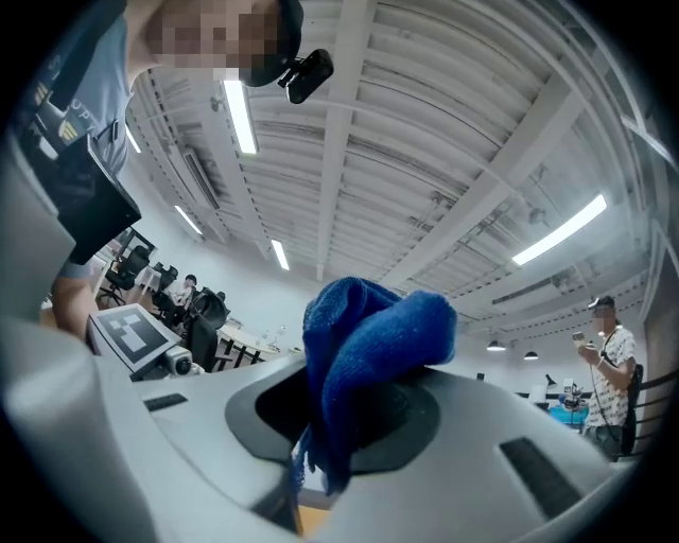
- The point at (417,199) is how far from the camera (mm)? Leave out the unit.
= 1734
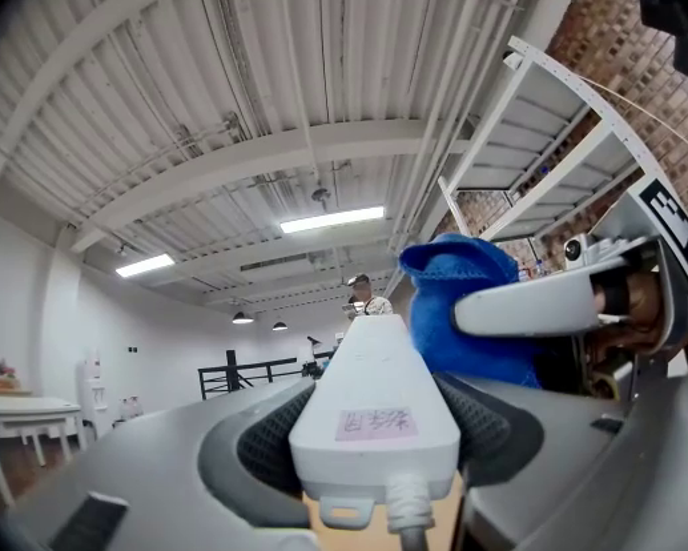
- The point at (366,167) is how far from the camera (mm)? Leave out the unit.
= 2150
